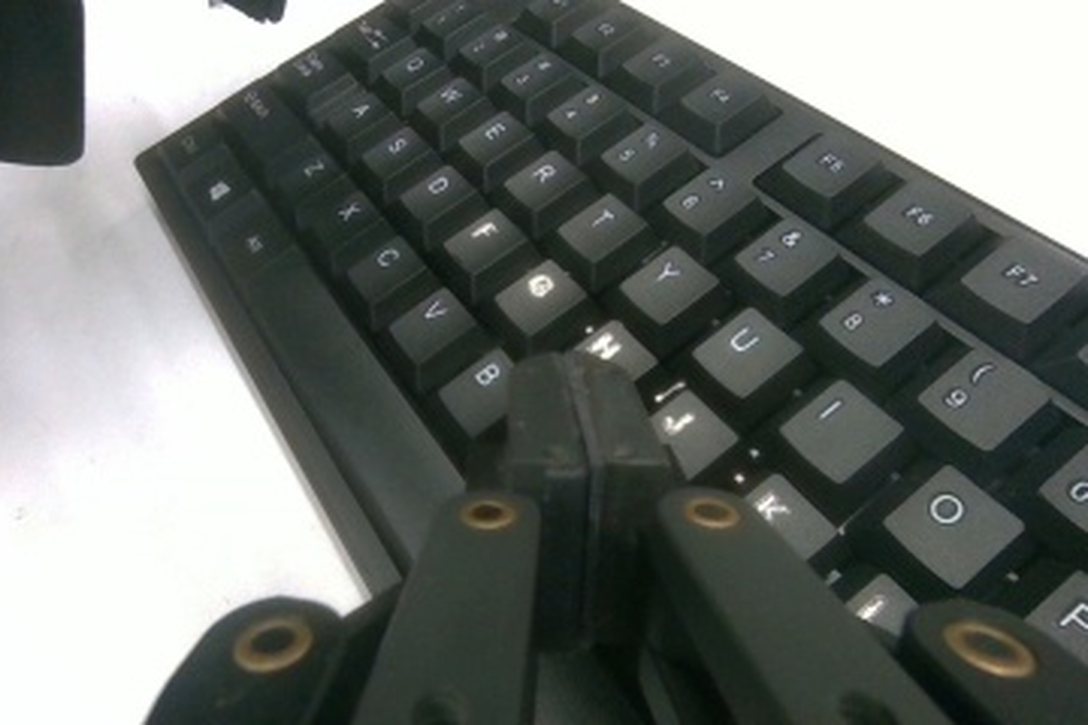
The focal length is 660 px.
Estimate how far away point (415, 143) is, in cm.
15.3
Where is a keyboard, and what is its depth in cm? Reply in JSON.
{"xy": [506, 182], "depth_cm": 14.1}
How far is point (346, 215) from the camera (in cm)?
14.7
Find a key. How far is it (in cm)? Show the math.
Pixel: (944, 536)
Edges: (904, 582), (978, 487)
Apparent span = sqrt((978 - 904)^2 + (582 - 487)^2) = 120 px
Real span: about 1.7 cm
Distance from the camera = focal length * real span / apparent span = 660 * 1.7 / 120 = 9.3 cm
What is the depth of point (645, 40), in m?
0.158
